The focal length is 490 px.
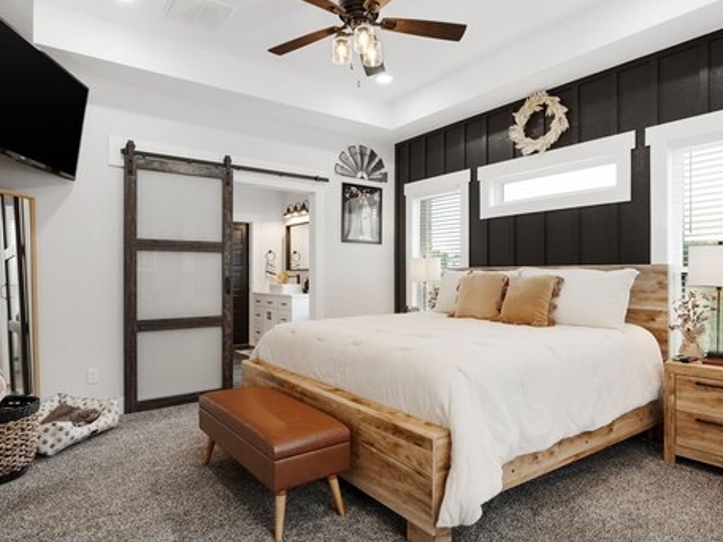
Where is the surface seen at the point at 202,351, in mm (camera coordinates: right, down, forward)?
(-1439, 726, 4401)

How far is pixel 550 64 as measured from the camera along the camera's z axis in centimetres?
369

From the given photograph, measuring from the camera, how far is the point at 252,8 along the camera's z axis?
134 inches

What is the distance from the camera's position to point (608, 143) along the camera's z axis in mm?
3732

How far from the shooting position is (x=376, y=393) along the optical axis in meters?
2.30

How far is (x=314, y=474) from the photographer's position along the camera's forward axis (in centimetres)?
210

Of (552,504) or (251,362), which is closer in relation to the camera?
(552,504)

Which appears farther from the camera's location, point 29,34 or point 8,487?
point 29,34

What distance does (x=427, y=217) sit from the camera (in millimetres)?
5583

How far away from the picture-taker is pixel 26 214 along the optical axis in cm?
354

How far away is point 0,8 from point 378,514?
3454 mm

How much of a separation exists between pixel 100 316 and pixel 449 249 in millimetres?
3377

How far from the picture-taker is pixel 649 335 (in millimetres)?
3192

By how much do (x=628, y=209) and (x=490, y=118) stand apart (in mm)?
1634

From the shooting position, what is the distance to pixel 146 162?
13.5ft

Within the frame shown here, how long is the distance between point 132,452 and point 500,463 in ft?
7.51

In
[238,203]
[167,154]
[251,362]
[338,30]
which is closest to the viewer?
[338,30]

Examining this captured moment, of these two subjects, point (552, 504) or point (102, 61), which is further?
point (102, 61)

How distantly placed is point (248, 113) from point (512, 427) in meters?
3.81

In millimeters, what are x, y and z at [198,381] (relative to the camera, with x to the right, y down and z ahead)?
(-1457, 992, 4367)

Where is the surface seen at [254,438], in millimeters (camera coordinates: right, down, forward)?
(-472, 740, 2144)

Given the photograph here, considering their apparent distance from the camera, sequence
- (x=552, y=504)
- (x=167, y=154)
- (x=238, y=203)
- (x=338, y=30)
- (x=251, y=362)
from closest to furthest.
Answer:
(x=552, y=504) → (x=338, y=30) → (x=251, y=362) → (x=167, y=154) → (x=238, y=203)

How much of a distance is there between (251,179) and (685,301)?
3702mm
